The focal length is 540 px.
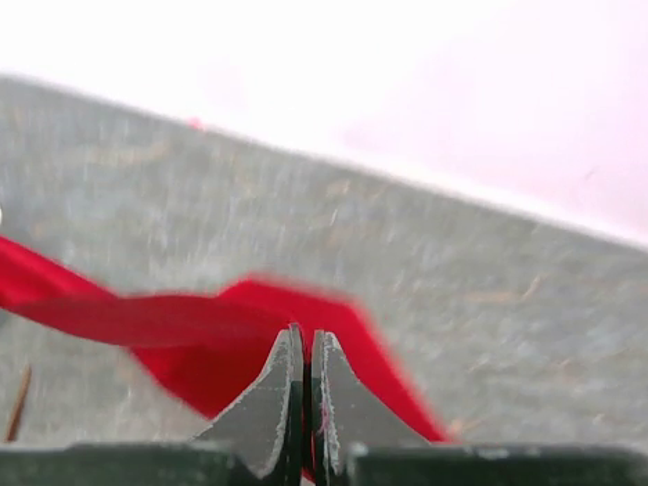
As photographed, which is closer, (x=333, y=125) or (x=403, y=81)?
(x=403, y=81)

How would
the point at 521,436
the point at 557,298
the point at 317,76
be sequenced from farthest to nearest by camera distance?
the point at 317,76 > the point at 557,298 > the point at 521,436

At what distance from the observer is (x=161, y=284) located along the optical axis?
66.4 centimetres

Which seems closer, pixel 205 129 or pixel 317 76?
pixel 317 76

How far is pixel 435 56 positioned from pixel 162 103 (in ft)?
1.439

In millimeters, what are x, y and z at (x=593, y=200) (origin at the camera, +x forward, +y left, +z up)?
(725, -359, 57)

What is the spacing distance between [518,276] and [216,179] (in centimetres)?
43.3

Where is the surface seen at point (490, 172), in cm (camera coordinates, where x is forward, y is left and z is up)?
(74.7, -22.8, 9.6)

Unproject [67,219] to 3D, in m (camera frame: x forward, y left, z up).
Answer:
(0.722, 0.346, 0.032)

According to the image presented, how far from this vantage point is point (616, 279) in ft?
2.299

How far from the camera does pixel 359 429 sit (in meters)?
0.080

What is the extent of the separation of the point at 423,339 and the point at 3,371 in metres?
0.475

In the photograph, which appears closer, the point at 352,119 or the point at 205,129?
the point at 352,119

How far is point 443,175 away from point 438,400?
13.13 inches

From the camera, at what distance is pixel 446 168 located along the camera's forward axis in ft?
2.520

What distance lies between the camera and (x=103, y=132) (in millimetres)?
828

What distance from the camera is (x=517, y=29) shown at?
23.46 inches

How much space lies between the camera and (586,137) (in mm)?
662

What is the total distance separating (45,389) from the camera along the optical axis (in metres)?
0.574

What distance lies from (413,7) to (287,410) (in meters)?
0.613

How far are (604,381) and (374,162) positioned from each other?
1.361 feet

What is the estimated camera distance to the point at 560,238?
738 mm

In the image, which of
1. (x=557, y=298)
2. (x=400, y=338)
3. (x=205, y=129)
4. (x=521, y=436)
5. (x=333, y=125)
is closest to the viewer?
(x=521, y=436)
